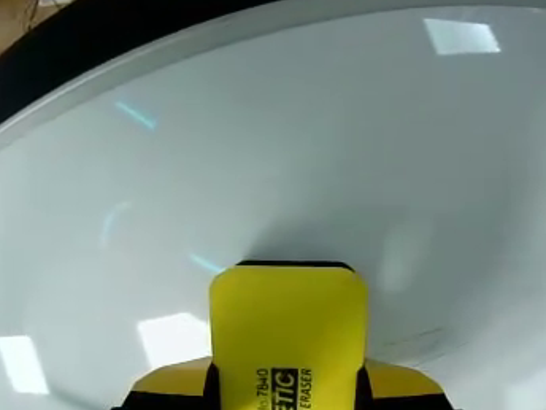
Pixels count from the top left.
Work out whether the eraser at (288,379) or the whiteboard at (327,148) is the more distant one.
The whiteboard is the farther one.
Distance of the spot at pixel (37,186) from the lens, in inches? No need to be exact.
That's 5 in.
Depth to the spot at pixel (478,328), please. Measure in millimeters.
It's 113 mm away.
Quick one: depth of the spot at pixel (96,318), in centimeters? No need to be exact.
It's about 13 cm away.
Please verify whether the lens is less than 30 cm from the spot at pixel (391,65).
yes
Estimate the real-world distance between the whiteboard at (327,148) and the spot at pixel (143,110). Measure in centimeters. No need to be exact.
My estimate is 8 cm.
